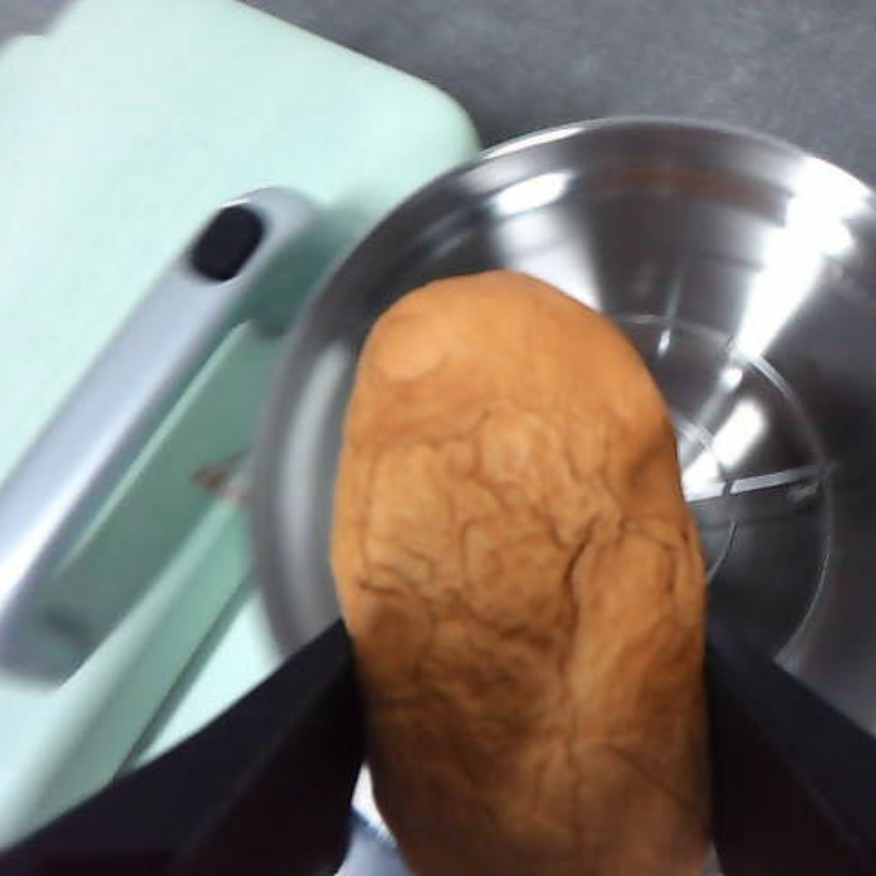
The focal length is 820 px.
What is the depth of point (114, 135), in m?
0.267
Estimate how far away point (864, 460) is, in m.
0.202
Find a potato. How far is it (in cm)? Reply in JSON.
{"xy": [515, 552], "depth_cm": 10.1}
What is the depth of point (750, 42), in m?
0.358
